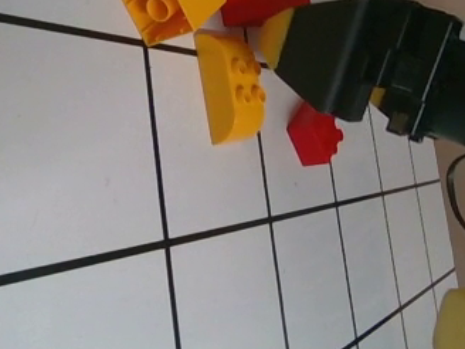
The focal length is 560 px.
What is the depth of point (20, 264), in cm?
20.9
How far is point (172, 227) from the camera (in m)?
0.278
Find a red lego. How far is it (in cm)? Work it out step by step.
Pixel: (314, 132)
Opposite edges: (287, 125), (336, 150)
Size in the image = sqrt((336 - 287)^2 + (150 - 125)^2) = 55 px
Real size ≈ 3.9 cm
Depth = focal length * real size / size in the image = 560 * 3.9 / 55 = 39.7 cm
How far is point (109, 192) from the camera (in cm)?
25.0
